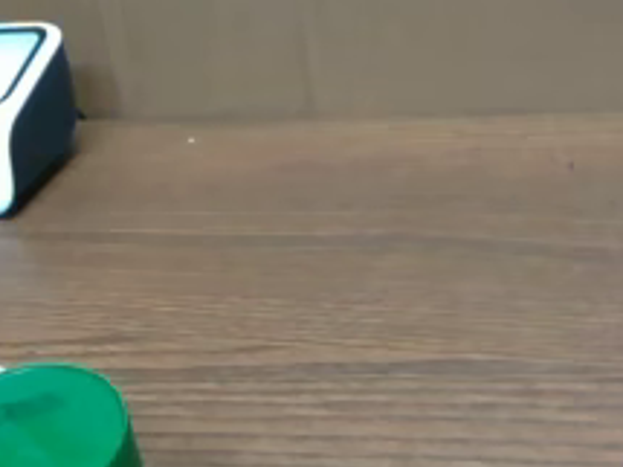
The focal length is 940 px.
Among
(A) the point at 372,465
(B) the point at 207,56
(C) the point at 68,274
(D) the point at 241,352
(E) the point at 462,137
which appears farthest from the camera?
(B) the point at 207,56

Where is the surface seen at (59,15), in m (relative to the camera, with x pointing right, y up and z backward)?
(-0.184, 0.158, -0.659)

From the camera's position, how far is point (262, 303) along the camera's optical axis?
460 millimetres

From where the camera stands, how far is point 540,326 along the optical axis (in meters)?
0.426

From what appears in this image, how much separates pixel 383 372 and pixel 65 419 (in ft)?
0.564

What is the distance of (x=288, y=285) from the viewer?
47.4cm

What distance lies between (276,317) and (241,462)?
95 millimetres

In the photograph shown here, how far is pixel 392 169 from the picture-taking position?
0.571 meters

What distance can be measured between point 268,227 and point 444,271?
0.106 meters

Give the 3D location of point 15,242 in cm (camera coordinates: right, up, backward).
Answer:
(-17.4, -0.5, -53.7)

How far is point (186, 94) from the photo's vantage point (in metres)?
0.670

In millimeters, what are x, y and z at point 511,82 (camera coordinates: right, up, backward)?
(125, 97, -613)

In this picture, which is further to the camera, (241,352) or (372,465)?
(241,352)

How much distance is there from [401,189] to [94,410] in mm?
309

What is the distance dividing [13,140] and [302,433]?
0.278 meters

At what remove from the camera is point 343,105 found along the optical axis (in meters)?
0.647

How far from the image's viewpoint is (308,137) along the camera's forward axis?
0.621m

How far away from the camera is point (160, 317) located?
0.458 meters

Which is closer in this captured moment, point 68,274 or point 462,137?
point 68,274

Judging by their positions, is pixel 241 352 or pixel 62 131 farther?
pixel 62 131

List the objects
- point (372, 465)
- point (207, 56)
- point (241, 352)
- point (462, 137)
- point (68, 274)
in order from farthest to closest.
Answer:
point (207, 56), point (462, 137), point (68, 274), point (241, 352), point (372, 465)

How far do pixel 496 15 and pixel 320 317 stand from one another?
25.3 centimetres

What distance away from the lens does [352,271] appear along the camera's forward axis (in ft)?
1.573
